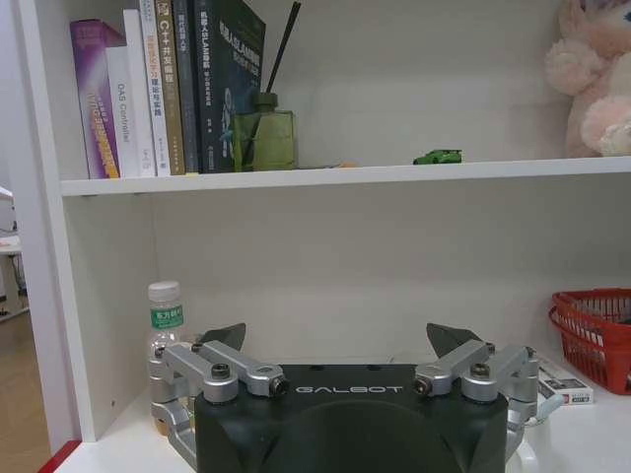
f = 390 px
The camera is separated from the spot at (226, 183) by 0.462 m.
The camera is separated from the small green-labelled bottle at (166, 316) by 0.516 m.
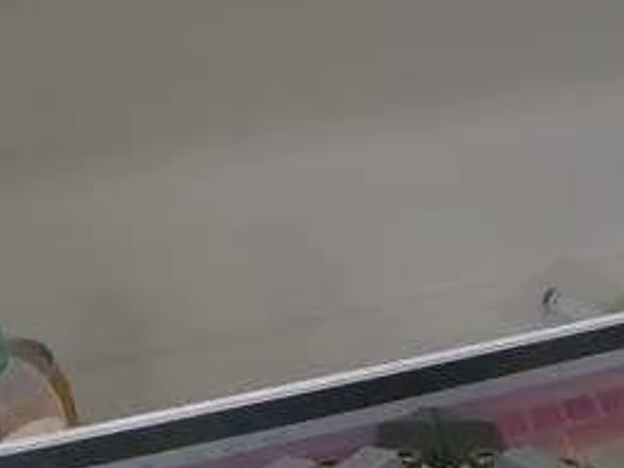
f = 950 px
The camera is separated from the laptop lid at (336, 433) by 0.258 m.
The camera is separated from the spot at (13, 59) by 0.531 m.
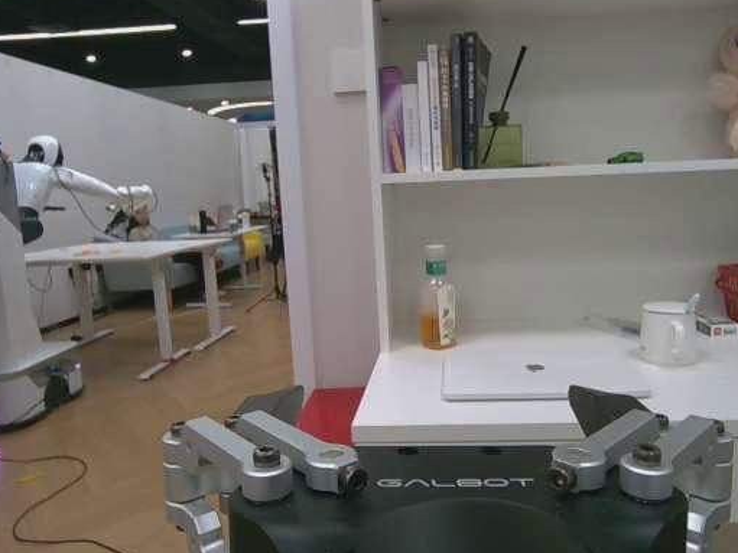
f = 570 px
The camera is separated from the spot at (140, 309) by 5.488 m.
The camera is separated from the white mug at (666, 334) by 0.925 m.
